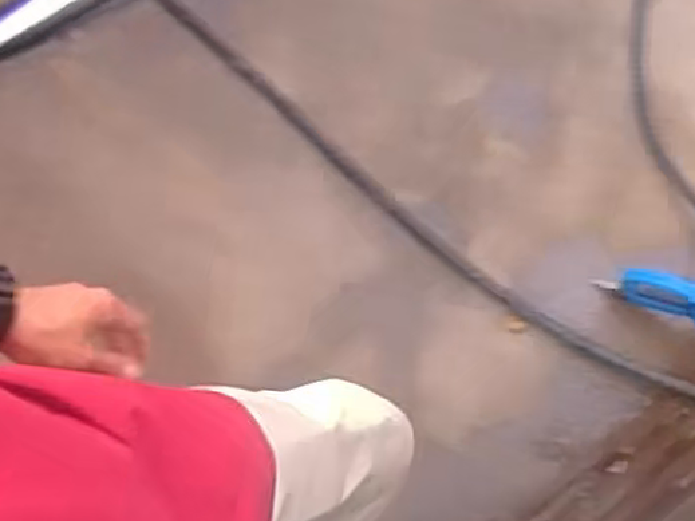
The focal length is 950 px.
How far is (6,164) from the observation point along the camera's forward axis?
1693 millimetres

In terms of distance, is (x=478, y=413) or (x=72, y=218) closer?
(x=478, y=413)

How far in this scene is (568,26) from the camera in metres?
1.67

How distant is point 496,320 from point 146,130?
68.4 cm

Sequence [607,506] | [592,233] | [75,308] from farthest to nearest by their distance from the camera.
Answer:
[592,233] → [607,506] → [75,308]

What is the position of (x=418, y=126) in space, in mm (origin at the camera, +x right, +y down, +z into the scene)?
(125, -232, 1640)

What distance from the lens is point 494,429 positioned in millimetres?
1473

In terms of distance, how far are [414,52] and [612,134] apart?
0.38m

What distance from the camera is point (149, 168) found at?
1654 mm

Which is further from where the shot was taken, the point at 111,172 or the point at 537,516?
the point at 111,172

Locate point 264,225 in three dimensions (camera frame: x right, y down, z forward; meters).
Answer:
(-0.134, -0.058, 1.599)

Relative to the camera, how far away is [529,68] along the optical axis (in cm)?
165.3

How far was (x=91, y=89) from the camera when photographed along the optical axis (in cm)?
171.1

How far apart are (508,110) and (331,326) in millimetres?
489

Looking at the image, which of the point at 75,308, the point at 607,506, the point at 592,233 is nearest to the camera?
the point at 75,308

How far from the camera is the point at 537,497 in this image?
1.44 m

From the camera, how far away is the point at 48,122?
1.70 metres

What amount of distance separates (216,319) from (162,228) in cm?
19.0

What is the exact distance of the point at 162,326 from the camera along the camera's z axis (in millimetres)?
1548

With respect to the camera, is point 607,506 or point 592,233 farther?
point 592,233

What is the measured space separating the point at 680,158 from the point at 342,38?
627 millimetres

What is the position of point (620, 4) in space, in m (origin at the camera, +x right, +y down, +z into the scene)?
(0.496, -0.464, 1.677)

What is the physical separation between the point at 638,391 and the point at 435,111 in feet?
1.92
